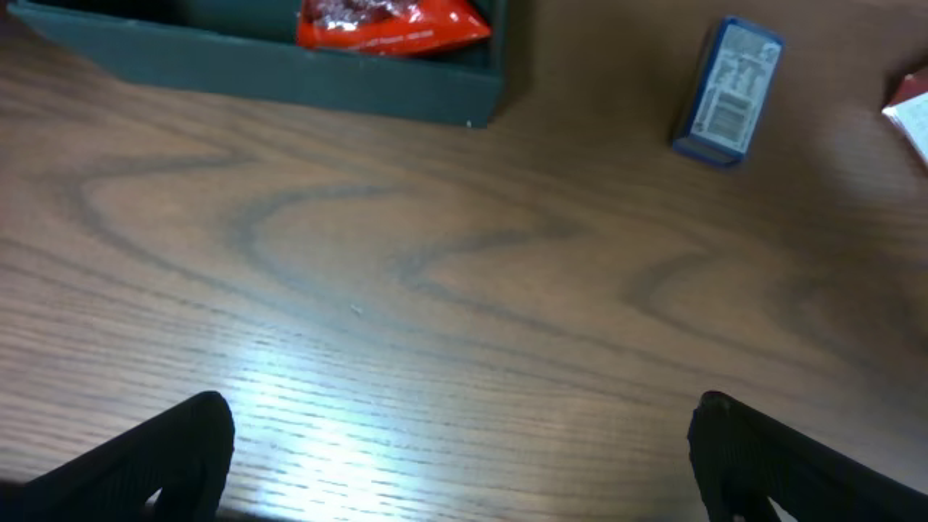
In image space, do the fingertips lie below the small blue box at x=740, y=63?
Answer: yes
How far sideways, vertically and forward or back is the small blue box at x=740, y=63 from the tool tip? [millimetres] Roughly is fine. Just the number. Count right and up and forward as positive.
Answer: 159, 62, 218
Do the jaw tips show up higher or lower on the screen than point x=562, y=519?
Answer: higher
